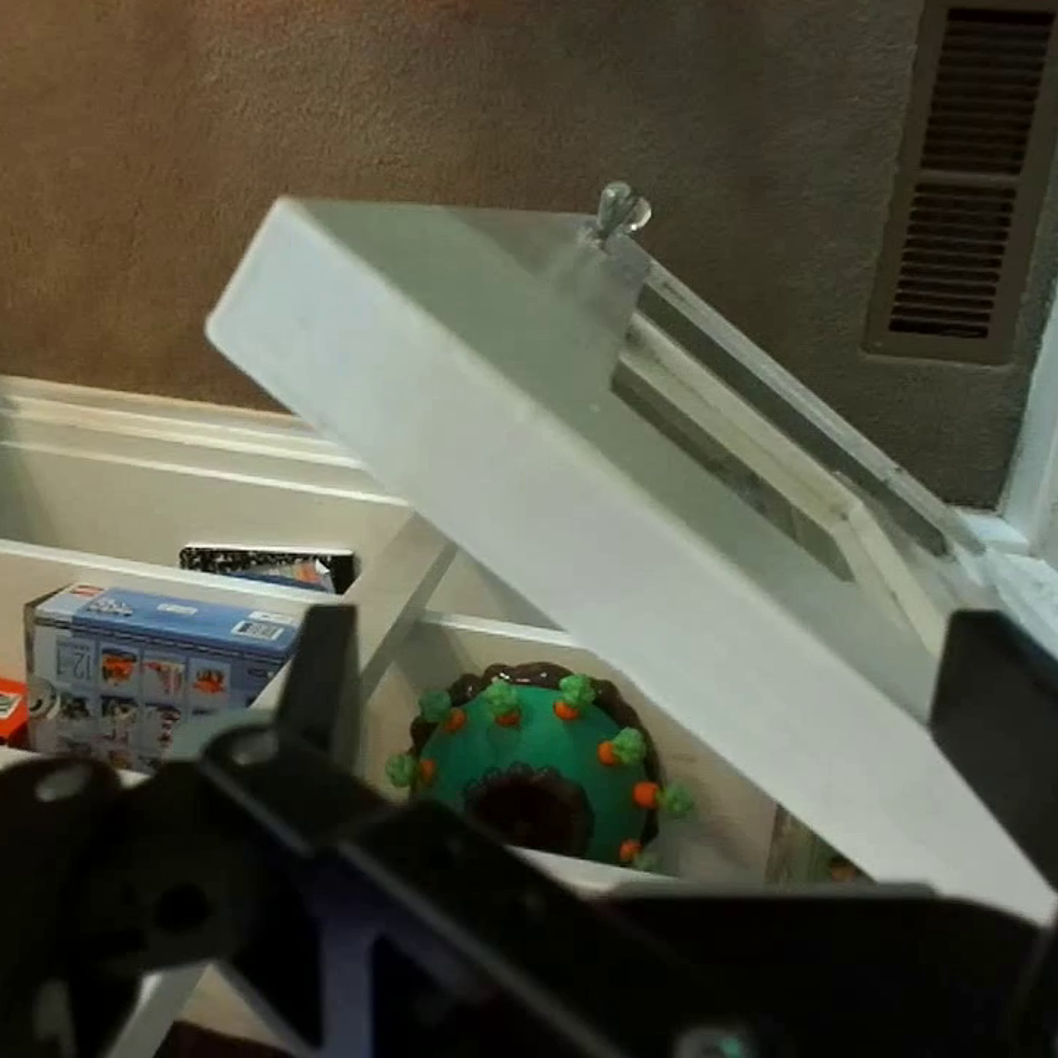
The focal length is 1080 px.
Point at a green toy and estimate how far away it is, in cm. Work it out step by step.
Location: (432, 750)
Opposite edges: (424, 699), (676, 817)
Apparent size = √((676 − 424)² + (817 − 699)²) = 278 px
Real size ≈ 19.3 cm
Distance from the camera = focal length × real size / apparent size = 1080 × 19.3 / 278 = 75.0 cm
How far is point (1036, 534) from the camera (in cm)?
103.8
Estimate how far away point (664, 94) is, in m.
1.04
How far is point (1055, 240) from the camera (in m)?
1.03
